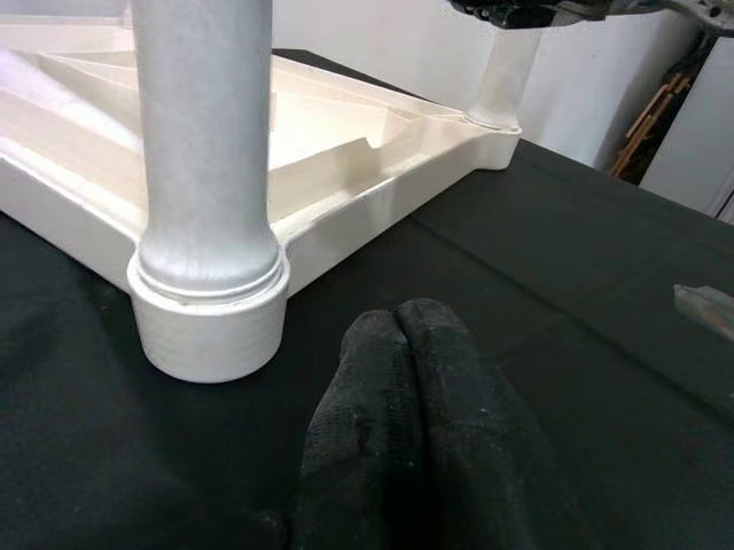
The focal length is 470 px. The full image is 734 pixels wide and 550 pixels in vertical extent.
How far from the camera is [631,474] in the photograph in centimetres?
17.1

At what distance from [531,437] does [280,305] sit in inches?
4.85

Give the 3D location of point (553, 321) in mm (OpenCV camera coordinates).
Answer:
(95, 24, 245)

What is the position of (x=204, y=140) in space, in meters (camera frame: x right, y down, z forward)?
(-0.045, -0.036, 0.126)

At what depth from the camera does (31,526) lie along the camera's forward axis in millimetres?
123

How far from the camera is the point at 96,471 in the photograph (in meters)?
0.138

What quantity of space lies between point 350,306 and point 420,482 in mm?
168

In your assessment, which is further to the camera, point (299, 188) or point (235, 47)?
point (299, 188)

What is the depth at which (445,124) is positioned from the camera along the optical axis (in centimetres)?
39.7

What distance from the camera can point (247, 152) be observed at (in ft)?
0.440

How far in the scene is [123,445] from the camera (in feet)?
0.478

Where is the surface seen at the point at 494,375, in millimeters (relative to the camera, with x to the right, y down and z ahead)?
(18, 15, 69)

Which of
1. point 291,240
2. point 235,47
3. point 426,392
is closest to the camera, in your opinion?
point 426,392

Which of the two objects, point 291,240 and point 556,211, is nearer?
point 291,240

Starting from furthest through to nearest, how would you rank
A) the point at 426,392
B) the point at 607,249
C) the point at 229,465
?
1. the point at 607,249
2. the point at 229,465
3. the point at 426,392

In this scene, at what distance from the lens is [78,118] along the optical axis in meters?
0.234

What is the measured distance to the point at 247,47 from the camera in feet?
0.388

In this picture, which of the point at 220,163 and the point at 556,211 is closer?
the point at 220,163

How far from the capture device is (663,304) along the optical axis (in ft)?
0.920

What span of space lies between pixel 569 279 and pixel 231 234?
21.8cm

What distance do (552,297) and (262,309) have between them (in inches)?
6.85

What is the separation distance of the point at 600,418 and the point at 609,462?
0.070 ft
